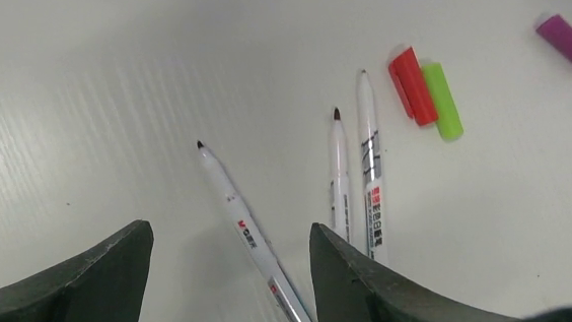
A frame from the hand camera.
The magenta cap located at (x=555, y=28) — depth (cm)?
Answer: 22.5 cm
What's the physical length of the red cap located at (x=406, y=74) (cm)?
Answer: 3.9 cm
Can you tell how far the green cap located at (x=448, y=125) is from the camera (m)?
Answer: 0.213 m
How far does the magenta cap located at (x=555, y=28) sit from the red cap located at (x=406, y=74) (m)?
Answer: 0.098 m
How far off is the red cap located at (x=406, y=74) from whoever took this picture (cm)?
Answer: 21.0 cm
